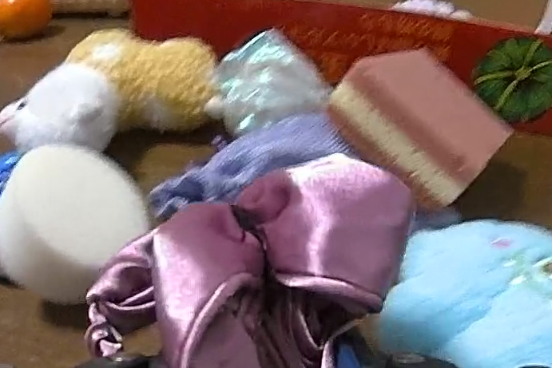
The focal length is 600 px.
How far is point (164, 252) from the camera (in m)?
0.115
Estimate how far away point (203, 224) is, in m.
0.119
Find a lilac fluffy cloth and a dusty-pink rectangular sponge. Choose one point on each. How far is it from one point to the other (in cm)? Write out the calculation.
Lilac fluffy cloth: pixel (294, 140), depth: about 26.5 cm
Dusty-pink rectangular sponge: pixel (400, 108), depth: about 24.2 cm
Gap in the image plane: about 4.5 cm
Depth gap = 26.5 - 24.2 = 2.3 cm
Distance = sqrt(gap in the image plane^2 + depth gap^2) = sqrt(4.5^2 + 2.3^2) = 5.1 cm
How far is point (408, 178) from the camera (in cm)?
24.9
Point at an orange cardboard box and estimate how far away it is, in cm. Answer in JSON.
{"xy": [520, 53], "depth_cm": 34.2}
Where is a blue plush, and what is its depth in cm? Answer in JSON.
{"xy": [494, 298], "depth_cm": 18.7}
